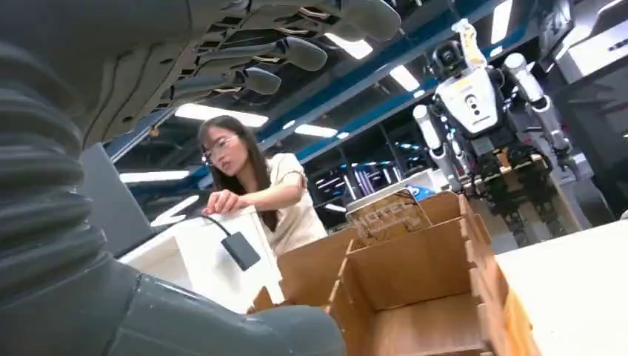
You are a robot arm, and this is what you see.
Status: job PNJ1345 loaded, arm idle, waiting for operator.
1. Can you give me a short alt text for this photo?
A low, tilted view of a woman reaching over a white container beside a brown divided box, with a humanoid robot in the background.
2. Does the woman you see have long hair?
Yes, she has long dark hair.
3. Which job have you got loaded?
Job PNJ1345
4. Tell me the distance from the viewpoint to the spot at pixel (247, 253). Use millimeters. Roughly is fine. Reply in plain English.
The depth is 550 mm.
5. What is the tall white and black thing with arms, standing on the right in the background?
It's a humanoid robot.
